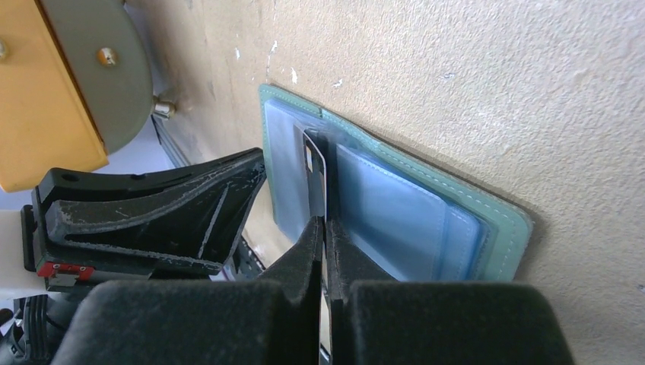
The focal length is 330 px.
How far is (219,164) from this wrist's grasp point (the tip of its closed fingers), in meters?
0.09

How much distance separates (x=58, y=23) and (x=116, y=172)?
1.282 feet

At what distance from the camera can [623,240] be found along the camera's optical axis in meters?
0.07

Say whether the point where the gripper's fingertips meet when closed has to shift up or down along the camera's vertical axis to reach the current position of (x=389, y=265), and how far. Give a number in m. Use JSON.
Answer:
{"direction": "down", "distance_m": 0.018}

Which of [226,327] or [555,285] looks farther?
[555,285]

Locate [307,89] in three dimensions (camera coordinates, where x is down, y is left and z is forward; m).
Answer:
(-0.048, 0.010, 0.162)

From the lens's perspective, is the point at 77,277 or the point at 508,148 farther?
the point at 77,277

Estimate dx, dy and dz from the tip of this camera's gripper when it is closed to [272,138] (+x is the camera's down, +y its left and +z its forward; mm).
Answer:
(-45, 32, 50)

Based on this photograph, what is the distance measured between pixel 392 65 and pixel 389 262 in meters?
0.08

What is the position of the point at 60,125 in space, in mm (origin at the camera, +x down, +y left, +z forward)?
(-56, 236, 287)

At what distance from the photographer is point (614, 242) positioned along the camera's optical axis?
77 millimetres

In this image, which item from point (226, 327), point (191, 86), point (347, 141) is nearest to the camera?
point (226, 327)

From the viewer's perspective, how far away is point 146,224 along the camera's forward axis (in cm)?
17.6

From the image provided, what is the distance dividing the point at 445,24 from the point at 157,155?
0.73 metres

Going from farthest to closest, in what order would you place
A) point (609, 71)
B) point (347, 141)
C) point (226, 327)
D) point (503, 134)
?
point (347, 141), point (503, 134), point (609, 71), point (226, 327)

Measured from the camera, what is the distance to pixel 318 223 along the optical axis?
0.13 m

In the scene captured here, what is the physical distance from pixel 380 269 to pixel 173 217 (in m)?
0.15

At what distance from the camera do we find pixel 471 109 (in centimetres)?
9.5

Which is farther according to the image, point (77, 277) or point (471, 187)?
point (77, 277)

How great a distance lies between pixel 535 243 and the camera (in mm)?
93

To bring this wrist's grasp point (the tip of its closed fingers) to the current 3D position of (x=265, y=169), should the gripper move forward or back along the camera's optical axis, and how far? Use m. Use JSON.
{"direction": "forward", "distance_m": 0.071}

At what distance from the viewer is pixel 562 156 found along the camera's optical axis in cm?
7.9

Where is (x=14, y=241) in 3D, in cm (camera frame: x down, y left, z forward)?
(2.5, 15.0, 15.6)

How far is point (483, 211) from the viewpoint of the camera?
0.325ft

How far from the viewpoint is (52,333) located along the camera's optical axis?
0.583ft

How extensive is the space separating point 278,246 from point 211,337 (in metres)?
0.27

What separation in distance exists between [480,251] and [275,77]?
139 millimetres
